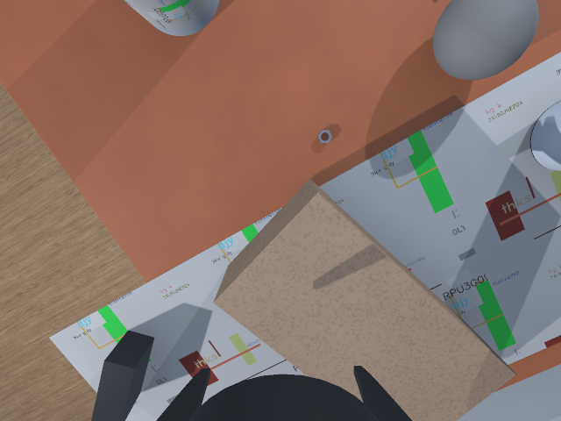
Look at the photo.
Query: Figure out the depth difference between the block at [123, 377] and the closer ball at [483, 36]
Measure in mm. A rough figure will do. Write numbers in words.
Result: Seventy millimetres
Query: Which is nearer in depth, the surface at [75, 296] or the box at [356, 312]?
Result: The box at [356, 312]
Query: what depth is the surface at [487, 197] at
Measure in mm. A rough figure will do. Write numbers in words.
Result: Two hundred fifty-one millimetres
Query: What's the distance from my viewpoint to the nut at [329, 136] in mm? A rough figure will do. Write numbers in words.
Result: Two hundred thirty-six millimetres
